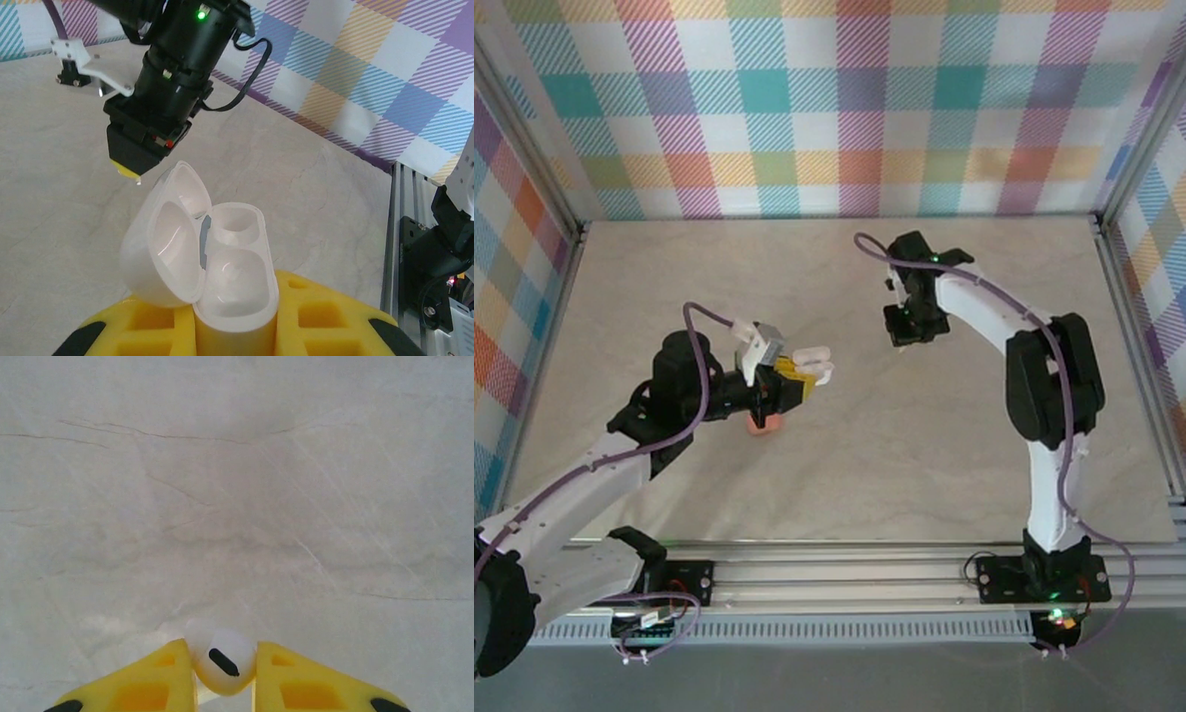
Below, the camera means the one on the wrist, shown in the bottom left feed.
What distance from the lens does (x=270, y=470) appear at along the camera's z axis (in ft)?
0.432

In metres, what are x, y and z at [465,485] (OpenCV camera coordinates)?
(0.084, -0.018, 0.130)

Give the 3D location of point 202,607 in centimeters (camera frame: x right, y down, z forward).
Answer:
(-1.5, 3.1, 14.7)

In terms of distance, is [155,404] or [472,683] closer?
[155,404]

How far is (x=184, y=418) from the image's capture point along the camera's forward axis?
5.05 inches

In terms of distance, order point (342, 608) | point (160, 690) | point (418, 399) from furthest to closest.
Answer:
point (342, 608), point (418, 399), point (160, 690)

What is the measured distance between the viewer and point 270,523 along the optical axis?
0.448ft

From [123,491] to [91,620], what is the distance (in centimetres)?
6.1

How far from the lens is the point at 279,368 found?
0.403ft

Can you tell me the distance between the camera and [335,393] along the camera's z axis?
0.407 feet

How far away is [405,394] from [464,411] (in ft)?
0.071

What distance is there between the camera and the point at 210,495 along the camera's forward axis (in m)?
0.135

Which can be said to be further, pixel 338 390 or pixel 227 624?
pixel 227 624

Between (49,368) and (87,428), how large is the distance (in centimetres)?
2.6

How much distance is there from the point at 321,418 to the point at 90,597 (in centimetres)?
11.9

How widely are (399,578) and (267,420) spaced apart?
8.0 cm

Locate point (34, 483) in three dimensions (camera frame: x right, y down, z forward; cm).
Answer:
(-8.3, -2.1, 13.6)

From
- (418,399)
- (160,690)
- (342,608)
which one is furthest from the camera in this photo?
(342,608)

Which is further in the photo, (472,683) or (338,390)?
(472,683)

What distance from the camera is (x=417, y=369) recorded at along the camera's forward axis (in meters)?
0.121

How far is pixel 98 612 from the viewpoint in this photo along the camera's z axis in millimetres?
150

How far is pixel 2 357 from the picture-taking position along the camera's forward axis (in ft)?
0.411

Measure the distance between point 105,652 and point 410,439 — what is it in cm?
15.3
